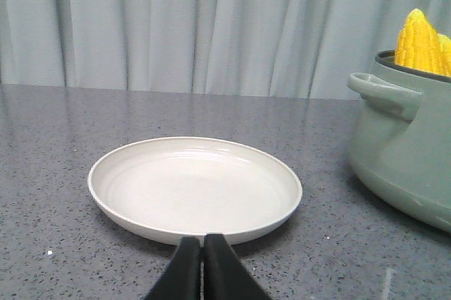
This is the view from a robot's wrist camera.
The pot at (401, 140) remains still. In the picture, must the white plate at (167, 189) travel down or up to get to it?
up

Which horizontal direction in the frame leads the pot at (401, 140) to the white plate at (167, 189)?
left

Does the gripper overshoot the white plate at (167, 189) with its fingertips when it advances 14 centimeters in its pointing direction? Write 1 for yes and 0 for no.
0

